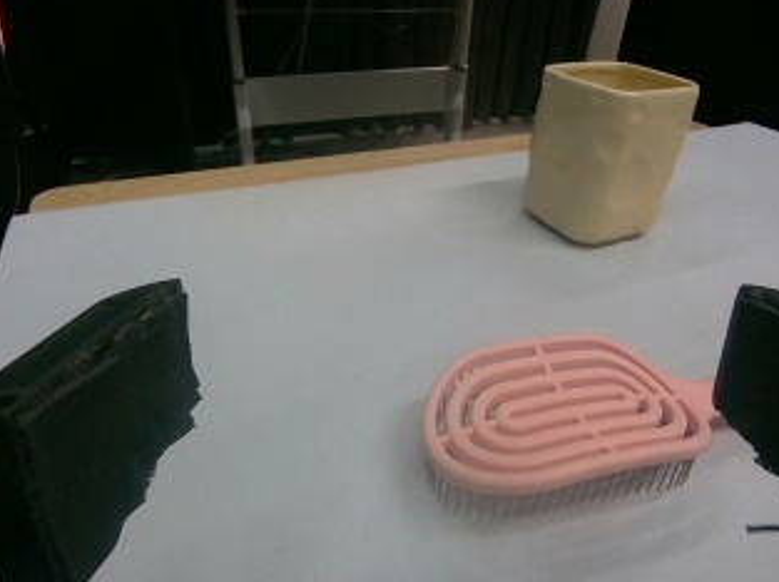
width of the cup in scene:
3.8 in
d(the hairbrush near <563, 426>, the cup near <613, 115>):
8.5 in
